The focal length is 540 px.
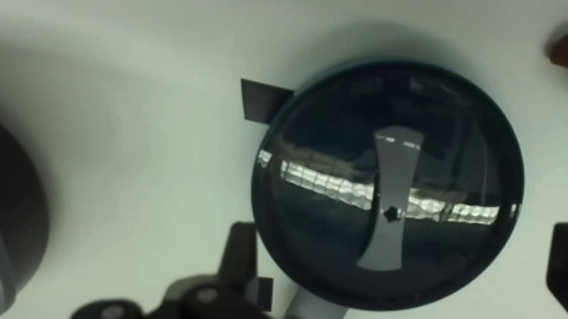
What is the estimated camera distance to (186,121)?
0.798 ft

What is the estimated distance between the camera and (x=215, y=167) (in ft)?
0.823

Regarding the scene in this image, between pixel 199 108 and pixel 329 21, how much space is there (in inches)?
2.68

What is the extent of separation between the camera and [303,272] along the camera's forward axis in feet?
0.759

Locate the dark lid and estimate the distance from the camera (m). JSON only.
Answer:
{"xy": [437, 173], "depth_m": 0.213}

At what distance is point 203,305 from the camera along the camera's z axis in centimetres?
11.2

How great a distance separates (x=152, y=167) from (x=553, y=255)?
6.73 inches

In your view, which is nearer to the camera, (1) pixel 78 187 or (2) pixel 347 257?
(2) pixel 347 257

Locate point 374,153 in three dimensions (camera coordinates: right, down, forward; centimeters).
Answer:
(3.5, -0.2, 21.1)

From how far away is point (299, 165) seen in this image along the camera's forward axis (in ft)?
0.709

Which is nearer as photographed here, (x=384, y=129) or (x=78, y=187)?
(x=384, y=129)

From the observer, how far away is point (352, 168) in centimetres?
21.4

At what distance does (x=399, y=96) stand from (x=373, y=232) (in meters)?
0.057

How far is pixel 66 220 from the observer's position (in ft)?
0.867

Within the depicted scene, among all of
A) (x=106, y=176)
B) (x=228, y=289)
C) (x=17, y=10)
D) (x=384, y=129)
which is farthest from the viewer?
(x=106, y=176)

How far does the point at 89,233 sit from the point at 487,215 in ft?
0.606

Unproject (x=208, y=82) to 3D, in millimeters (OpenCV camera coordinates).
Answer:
(-33, -33, 236)

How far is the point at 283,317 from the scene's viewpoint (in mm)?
268
